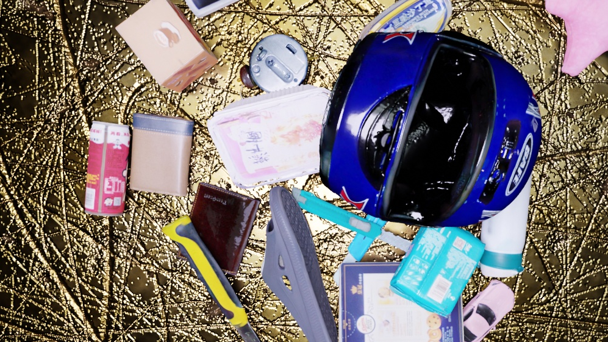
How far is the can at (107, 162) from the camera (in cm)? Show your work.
Edge pixels: (110, 122), (104, 215)
Physical span ≈ 13.5 cm
Apparent span = √((110 − 104)² + (215 − 122)²) = 93 px
Focal length ≈ 560 px
Distance = focal length × physical span / apparent span = 560 × 13.5 / 93 = 81.3 cm
